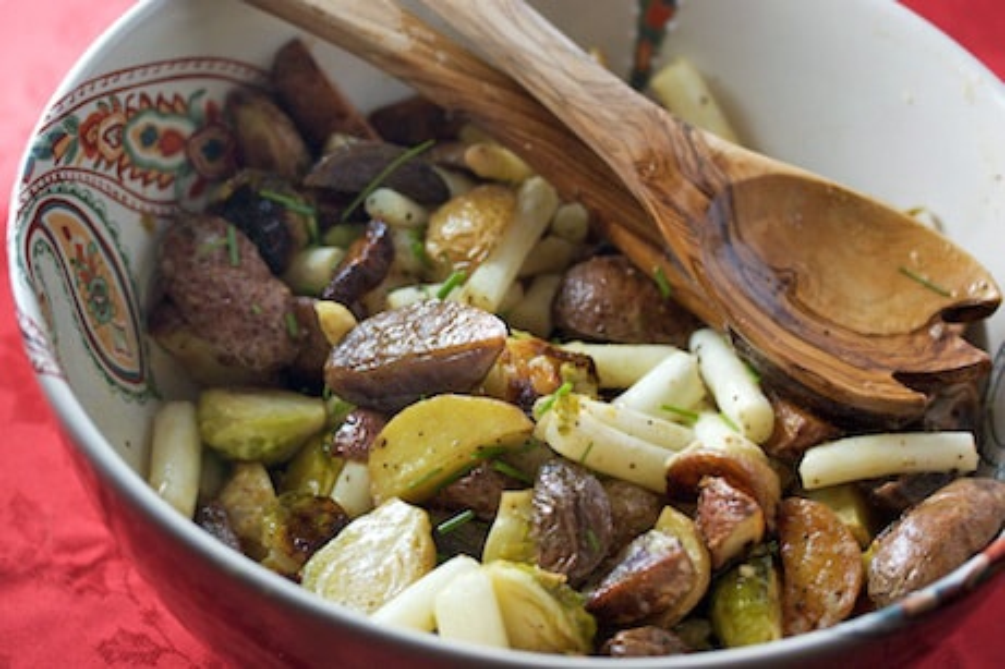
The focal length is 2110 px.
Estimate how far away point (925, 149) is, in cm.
64.2
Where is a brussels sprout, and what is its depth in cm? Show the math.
Location: (258, 421)
Opposite edges: (199, 421), (323, 423)
Apparent size = √((323 − 199)² + (423 − 421)²) = 124 px
Actual size ≈ 3.5 cm
Depth = focal length × actual size ÷ apparent size = 2110 × 3.5 ÷ 124 = 59.6 cm
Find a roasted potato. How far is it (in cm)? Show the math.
Location: (816, 565)
Opposite edges: (809, 500), (822, 628)
Apparent size = √((822 − 809)² + (628 − 500)²) = 129 px
Actual size ≈ 3.4 cm
Depth = focal length × actual size ÷ apparent size = 2110 × 3.4 ÷ 129 = 55.6 cm
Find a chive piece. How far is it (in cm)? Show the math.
Location: (384, 177)
Opposite edges: (343, 214), (432, 140)
Apparent size = √((432 − 343)² + (214 − 140)²) = 116 px
Actual size ≈ 3.6 cm
Depth = focal length × actual size ÷ apparent size = 2110 × 3.6 ÷ 116 = 65.5 cm
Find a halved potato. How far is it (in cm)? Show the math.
Location: (441, 443)
Opposite edges: (371, 473), (519, 410)
Apparent size = √((519 − 371)² + (473 − 410)²) = 161 px
Actual size ≈ 4.3 cm
Depth = focal length × actual size ÷ apparent size = 2110 × 4.3 ÷ 161 = 56.4 cm
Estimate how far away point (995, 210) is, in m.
0.618
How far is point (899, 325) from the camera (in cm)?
60.2
